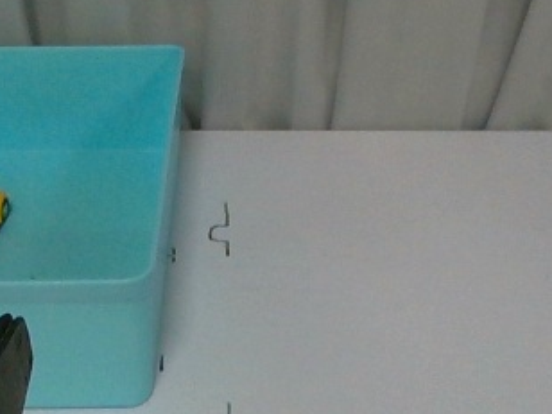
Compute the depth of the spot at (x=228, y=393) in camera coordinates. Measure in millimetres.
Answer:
about 422mm
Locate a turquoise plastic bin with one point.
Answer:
(x=85, y=330)
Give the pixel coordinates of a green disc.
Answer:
not visible
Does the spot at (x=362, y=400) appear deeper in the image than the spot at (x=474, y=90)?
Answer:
no
